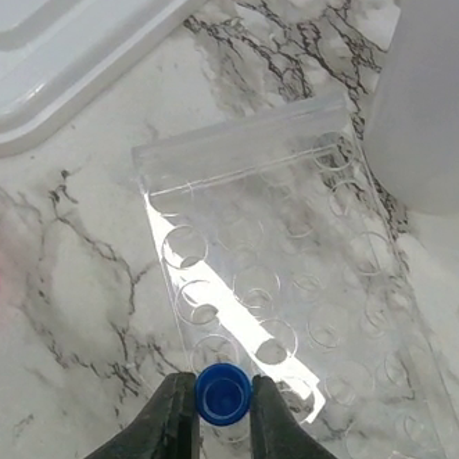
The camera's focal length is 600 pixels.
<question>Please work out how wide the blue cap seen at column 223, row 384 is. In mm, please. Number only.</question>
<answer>12</answer>
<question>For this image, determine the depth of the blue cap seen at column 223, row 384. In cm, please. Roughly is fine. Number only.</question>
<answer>13</answer>
